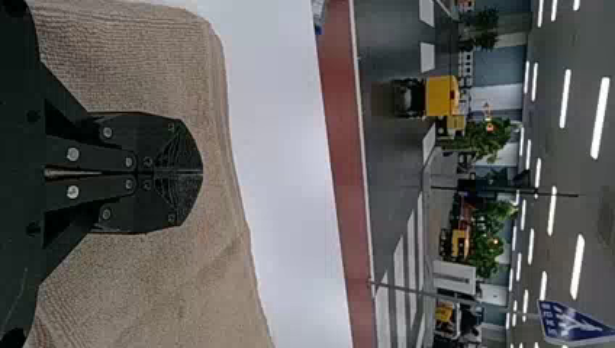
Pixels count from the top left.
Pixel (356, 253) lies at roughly 312 cm from the camera.
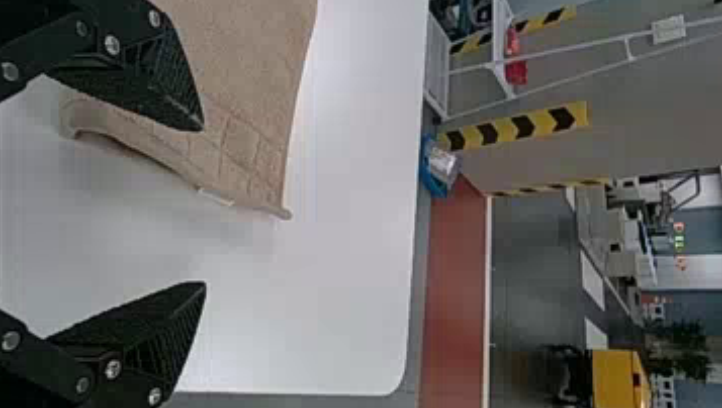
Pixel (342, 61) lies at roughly 45 cm from the camera.
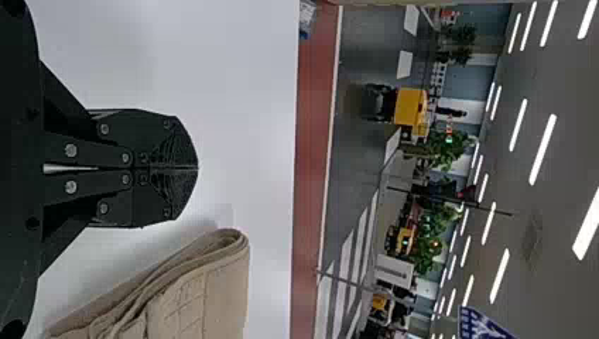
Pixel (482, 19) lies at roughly 1164 cm from the camera.
